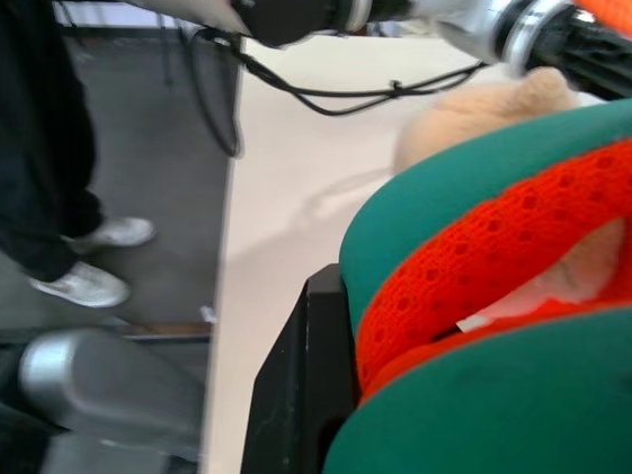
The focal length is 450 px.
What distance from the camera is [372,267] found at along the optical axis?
69mm

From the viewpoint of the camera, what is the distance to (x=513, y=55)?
31.0 centimetres

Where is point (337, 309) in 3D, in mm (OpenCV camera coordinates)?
(3, 11, 70)

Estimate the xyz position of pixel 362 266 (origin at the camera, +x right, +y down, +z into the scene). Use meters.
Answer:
(0.007, 0.005, 0.072)

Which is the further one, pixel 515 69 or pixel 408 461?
pixel 515 69

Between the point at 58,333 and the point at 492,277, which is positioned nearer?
the point at 492,277

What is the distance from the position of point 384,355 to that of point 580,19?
1.030 ft

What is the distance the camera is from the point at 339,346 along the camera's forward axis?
0.212 ft

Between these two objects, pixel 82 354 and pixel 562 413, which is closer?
pixel 562 413

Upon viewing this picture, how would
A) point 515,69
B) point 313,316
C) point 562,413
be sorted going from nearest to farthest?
point 562,413, point 313,316, point 515,69

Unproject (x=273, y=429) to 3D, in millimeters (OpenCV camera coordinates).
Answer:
(-6, 28, 64)

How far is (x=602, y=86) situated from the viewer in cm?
27.2

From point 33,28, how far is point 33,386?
772mm

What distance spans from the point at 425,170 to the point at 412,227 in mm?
12

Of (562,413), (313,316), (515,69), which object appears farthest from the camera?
(515,69)

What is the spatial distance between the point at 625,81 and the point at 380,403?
28.9 centimetres

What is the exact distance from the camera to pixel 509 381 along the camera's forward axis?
4.9cm

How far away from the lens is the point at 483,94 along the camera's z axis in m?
0.14

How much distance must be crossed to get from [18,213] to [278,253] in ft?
2.51

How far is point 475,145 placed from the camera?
0.226 ft

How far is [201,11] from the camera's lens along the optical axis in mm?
271

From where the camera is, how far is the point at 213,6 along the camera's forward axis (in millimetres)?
265

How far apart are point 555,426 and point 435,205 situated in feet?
0.11
